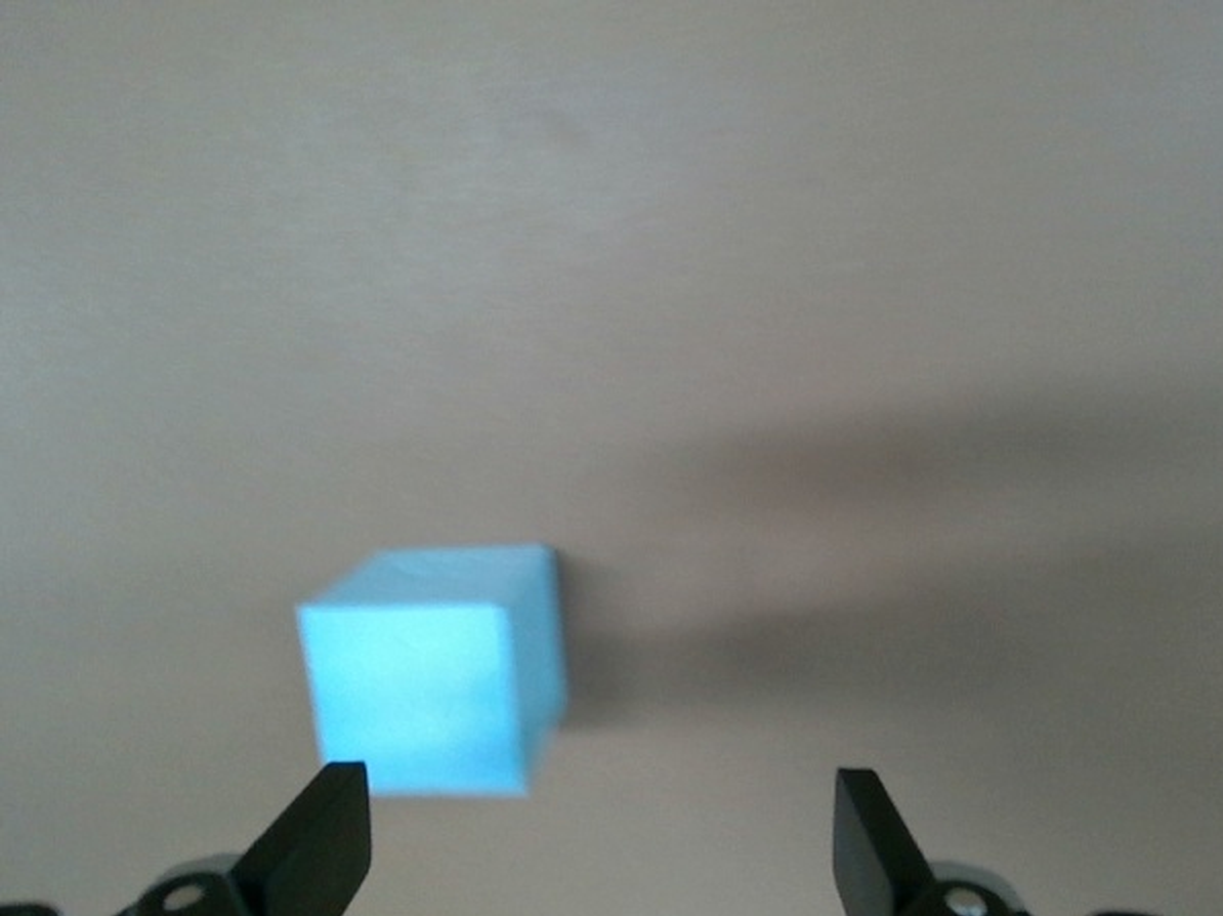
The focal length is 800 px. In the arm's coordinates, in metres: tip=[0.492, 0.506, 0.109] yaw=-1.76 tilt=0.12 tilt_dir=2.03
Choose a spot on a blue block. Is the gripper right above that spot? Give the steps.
Blue block: at (435, 660)
Going straight down, the gripper lands at: (659, 603)
Offset right in the picture ≈ -0.053 m
Offset up in the picture ≈ 0.008 m, after correcting for the viewing angle (in raw pixels, the point is below the landing spot)
Picture right, in the arm's axes = (cos(yaw), sin(yaw)) = (cos(-1.76), sin(-1.76)) = (-0.188, -0.982)
Picture up, in the arm's axes = (-sin(yaw), cos(yaw)) = (0.982, -0.188)
Move = offset right * picture right + offset up * picture up = -0.053 * (-0.188, -0.982) + 0.008 * (0.982, -0.188) = (0.018, 0.051) m
Goal = tip + move = (0.492, 0.506) + (0.018, 0.051) = (0.510, 0.557) m
Length of the move = sqrt(0.018^2 + 0.051^2) = 0.054 m
Lined up (within 0.02 m)? 0.054 >= 0.02, so no
